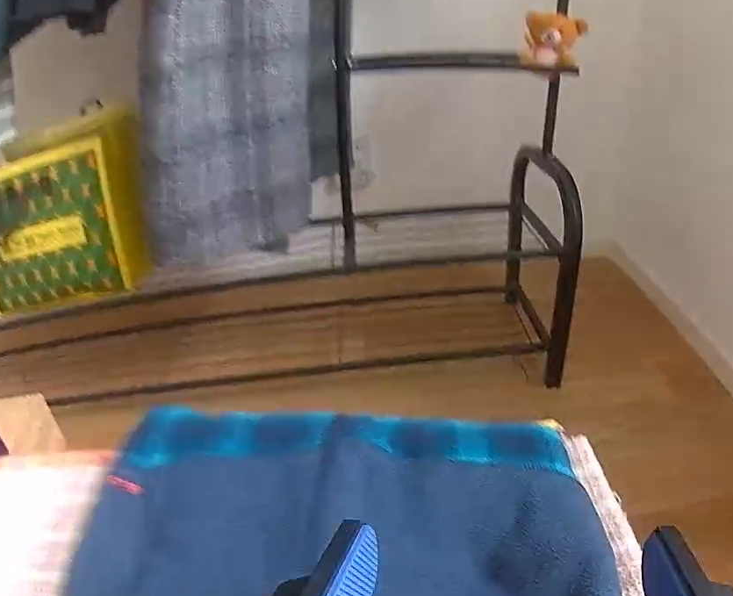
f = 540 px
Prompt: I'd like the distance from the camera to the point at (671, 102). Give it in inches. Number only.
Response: 38.2

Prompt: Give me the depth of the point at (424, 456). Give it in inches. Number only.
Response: 11.2

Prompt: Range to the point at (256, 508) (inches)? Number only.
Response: 10.4

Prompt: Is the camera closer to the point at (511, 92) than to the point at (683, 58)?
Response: no

